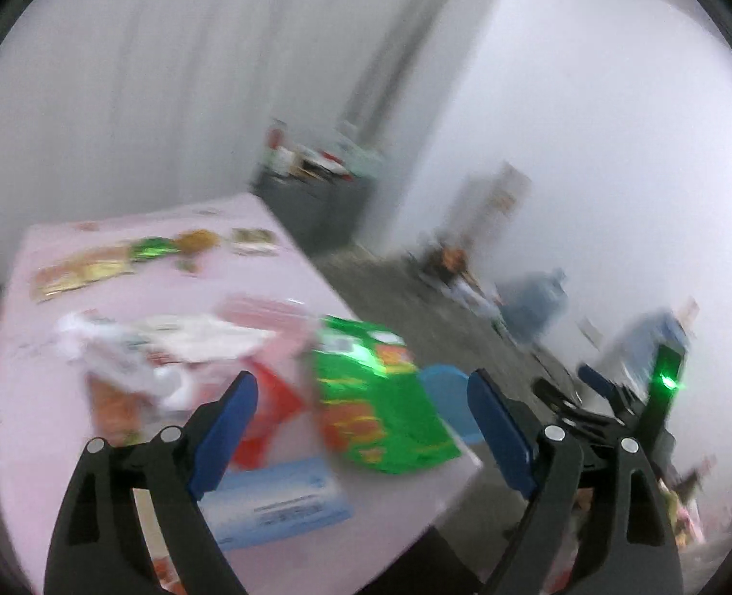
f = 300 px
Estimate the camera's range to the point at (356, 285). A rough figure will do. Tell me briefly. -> Approximately 1.41 metres.
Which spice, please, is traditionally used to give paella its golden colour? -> Saffron
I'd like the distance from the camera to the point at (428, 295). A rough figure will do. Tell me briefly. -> I'd say 1.58 metres.
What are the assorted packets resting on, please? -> They are resting on a pale, pinkish-white table.
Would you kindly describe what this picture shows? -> A black two-fingered gripper is held above a pale table scattered with colourful packets and wrappers, with a grey floor and more items along a white wall to the right.
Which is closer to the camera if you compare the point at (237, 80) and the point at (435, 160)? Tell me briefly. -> It's the point at (237, 80).
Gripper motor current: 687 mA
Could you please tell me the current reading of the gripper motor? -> 687 mA
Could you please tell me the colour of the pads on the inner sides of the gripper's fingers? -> Dark blue
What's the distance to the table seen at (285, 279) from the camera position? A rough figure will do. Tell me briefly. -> About 0.52 metres.
